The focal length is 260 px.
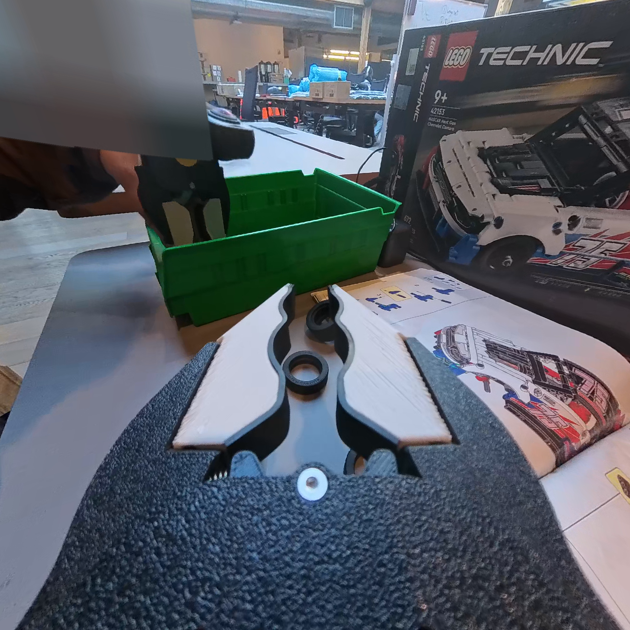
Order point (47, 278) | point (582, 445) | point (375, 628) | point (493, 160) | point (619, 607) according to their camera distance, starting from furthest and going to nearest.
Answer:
point (47, 278), point (493, 160), point (582, 445), point (619, 607), point (375, 628)

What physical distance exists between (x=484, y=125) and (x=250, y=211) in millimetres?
335

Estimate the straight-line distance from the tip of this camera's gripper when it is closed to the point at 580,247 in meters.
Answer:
0.272

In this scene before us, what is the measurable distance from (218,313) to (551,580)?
0.303 m

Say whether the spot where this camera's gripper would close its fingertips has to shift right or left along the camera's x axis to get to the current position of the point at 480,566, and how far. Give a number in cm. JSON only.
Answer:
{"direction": "right", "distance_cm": 2.6}

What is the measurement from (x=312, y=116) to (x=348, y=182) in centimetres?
373.7

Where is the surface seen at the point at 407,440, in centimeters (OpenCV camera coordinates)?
(2.2, 3.0, 6.4)

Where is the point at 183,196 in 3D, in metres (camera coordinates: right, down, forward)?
(-0.139, -0.126, 0.281)

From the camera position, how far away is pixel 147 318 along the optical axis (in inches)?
12.30

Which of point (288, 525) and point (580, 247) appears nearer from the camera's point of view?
point (288, 525)

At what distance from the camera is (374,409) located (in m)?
0.071

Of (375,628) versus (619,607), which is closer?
(375,628)

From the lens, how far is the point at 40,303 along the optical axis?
1.439 metres

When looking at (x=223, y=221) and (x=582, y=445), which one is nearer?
(x=582, y=445)

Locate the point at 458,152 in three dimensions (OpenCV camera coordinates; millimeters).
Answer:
(180, -204, 330)

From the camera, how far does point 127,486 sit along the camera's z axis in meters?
0.054

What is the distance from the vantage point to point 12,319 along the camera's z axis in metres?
1.339

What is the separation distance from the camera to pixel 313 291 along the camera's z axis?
1.182ft

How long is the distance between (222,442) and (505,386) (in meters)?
0.224

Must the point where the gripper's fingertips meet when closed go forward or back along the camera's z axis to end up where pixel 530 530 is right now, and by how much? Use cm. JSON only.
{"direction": "back", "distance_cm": 10.4}

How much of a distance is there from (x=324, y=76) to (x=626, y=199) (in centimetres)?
342.3

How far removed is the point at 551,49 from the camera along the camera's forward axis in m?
0.229

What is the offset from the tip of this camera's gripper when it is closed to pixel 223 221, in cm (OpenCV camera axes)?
(-10.9, -9.8, 16.4)

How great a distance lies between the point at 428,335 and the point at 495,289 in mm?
141

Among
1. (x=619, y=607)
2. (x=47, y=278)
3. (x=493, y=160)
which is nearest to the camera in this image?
(x=619, y=607)

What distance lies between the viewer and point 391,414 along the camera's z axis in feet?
0.229

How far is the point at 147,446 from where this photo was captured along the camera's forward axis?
0.202ft
